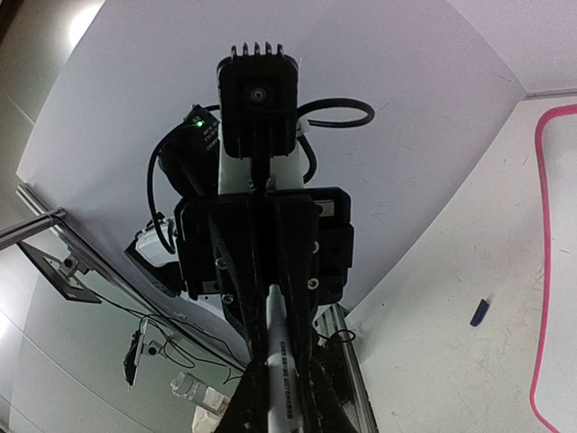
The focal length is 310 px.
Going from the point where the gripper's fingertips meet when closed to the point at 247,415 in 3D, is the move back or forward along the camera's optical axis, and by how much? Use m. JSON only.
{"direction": "back", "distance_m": 0.031}

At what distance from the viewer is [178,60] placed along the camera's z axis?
0.609 meters

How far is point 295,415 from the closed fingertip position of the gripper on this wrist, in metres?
0.023

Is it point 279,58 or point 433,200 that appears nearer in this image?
point 279,58

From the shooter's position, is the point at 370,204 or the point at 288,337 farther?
the point at 370,204

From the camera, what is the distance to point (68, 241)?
27.16 inches

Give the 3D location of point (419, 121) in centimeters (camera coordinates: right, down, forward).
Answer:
(31.2, -21.7, 63.4)

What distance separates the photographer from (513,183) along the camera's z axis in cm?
47.5

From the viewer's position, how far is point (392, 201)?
2.225 feet

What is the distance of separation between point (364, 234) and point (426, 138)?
10.47 inches

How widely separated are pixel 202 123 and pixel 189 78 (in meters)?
0.480

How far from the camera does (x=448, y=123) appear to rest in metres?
0.633

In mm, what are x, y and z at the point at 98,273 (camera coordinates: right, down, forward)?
(-488, 150, 721)

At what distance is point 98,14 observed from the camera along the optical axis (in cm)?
57.1

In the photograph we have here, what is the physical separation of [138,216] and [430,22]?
0.840 meters

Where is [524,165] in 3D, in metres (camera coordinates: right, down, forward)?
(0.470, -0.100, 0.471)

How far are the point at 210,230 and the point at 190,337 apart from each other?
27.89 inches

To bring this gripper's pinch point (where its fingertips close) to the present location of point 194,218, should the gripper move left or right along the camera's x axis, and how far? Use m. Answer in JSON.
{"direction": "left", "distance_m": 0.049}

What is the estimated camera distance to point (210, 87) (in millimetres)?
621

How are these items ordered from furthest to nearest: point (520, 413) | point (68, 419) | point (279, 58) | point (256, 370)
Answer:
point (68, 419) > point (520, 413) > point (279, 58) > point (256, 370)

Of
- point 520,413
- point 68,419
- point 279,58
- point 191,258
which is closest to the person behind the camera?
point 279,58

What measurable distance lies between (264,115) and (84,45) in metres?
0.770

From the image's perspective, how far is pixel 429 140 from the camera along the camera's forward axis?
0.644m

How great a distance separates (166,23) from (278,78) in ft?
2.138

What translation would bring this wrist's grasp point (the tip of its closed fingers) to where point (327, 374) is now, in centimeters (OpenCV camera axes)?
(8.9, 26.2, 46.5)

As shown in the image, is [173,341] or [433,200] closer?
[433,200]

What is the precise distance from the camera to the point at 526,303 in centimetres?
31.4
